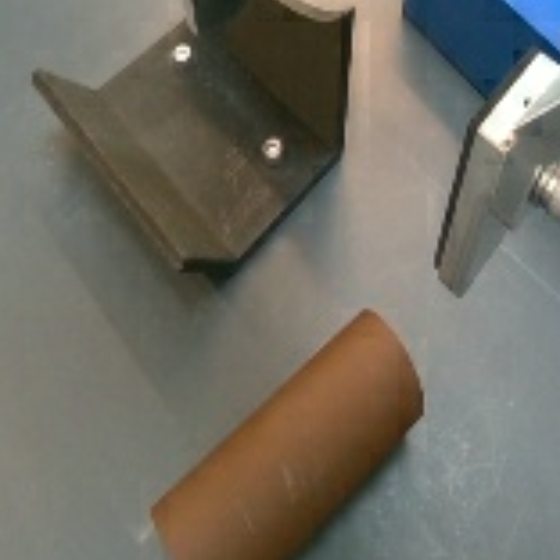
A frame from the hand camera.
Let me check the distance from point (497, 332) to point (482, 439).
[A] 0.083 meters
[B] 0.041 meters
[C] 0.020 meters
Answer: [B]
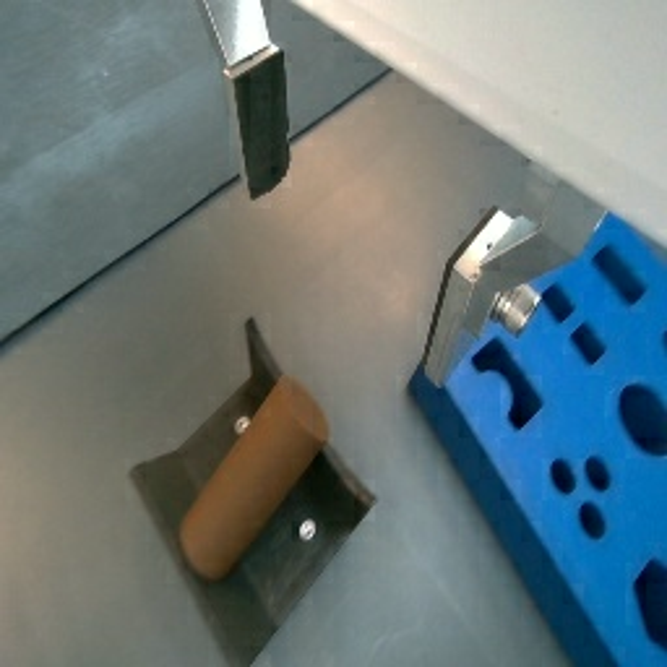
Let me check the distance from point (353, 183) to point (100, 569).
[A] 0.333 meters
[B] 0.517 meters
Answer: [A]
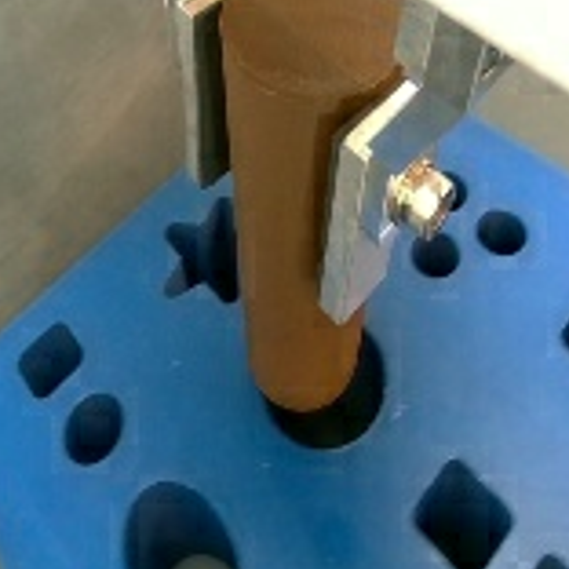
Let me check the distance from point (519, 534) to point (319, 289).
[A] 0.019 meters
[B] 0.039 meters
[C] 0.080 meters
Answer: [C]
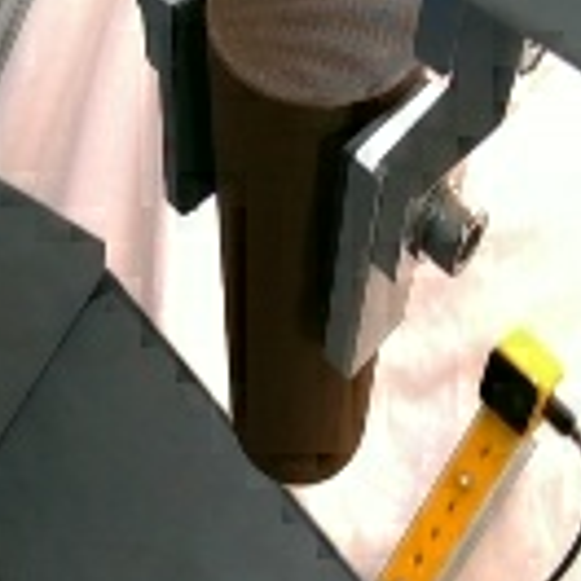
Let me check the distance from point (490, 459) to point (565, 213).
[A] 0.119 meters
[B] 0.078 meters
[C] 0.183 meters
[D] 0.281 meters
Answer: [C]
